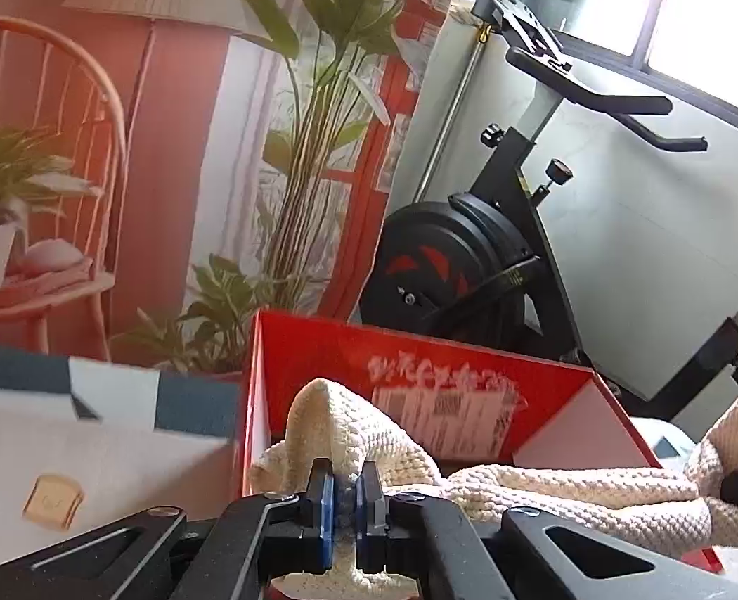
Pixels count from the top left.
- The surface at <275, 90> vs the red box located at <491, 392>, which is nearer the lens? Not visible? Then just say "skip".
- The red box located at <491, 392> is in front.
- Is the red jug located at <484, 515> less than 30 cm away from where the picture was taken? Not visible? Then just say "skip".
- skip
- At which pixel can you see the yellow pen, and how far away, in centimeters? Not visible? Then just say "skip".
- skip
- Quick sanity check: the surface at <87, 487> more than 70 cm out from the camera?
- no
